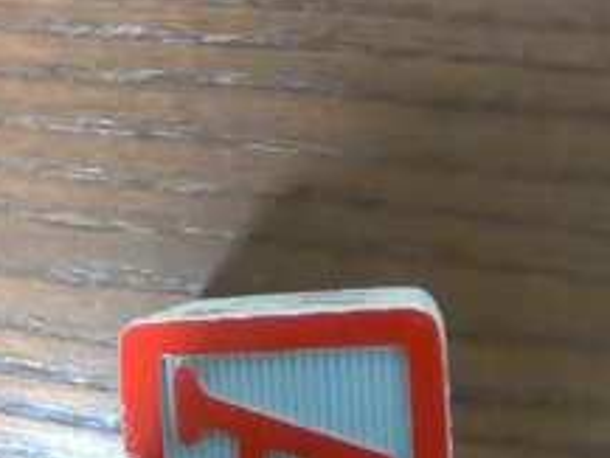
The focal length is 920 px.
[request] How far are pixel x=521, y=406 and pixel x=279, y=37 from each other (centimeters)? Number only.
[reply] 5.4
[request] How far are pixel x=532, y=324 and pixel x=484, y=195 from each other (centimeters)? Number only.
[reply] 1.7
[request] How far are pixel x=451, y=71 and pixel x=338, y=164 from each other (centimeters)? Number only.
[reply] 1.8
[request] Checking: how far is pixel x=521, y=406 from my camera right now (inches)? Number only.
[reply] 4.4
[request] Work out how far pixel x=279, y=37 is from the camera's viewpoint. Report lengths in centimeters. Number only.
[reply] 11.5
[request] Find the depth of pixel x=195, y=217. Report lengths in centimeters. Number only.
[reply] 11.5
